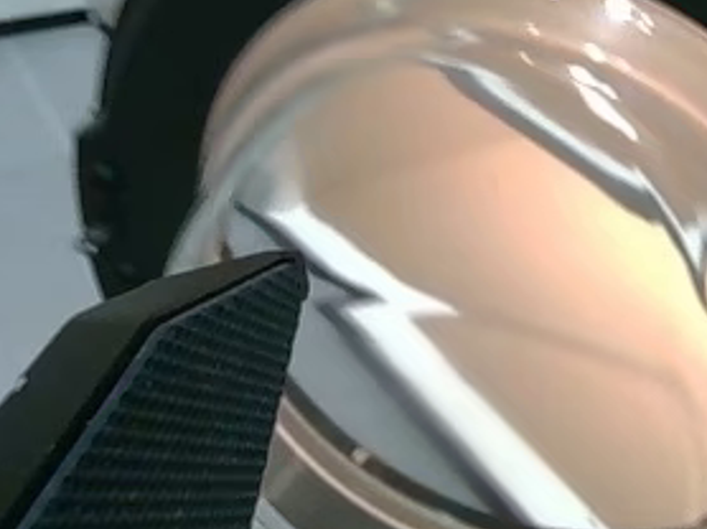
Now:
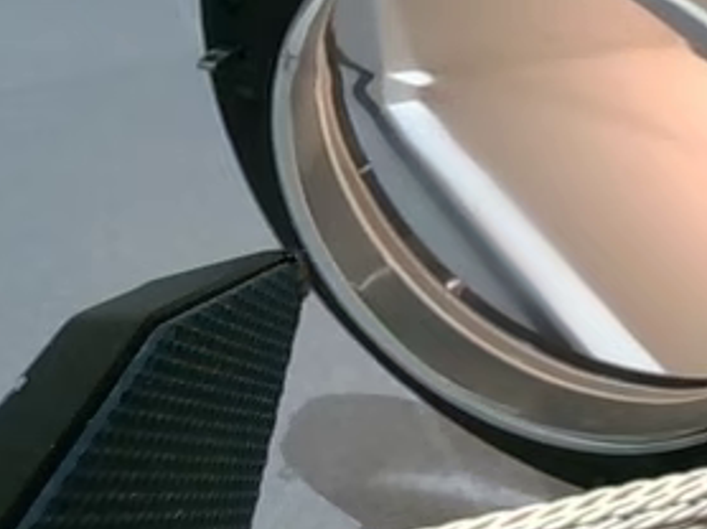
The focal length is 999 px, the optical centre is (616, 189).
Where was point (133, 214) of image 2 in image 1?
out of view
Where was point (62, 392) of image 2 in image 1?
on the gripper
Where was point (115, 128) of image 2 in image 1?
out of view
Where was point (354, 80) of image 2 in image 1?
hidden
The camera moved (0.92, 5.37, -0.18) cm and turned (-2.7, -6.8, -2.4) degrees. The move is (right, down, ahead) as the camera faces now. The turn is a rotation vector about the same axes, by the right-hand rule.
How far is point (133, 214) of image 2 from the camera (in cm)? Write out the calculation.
Same point in image 1: out of view, so can't triangulate
Estimated depth ≈ 104.1 cm
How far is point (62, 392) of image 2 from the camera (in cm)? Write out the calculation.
Same point in image 1: it moves with the camera, so can't triangulate
Estimated depth ≈ 7.5 cm
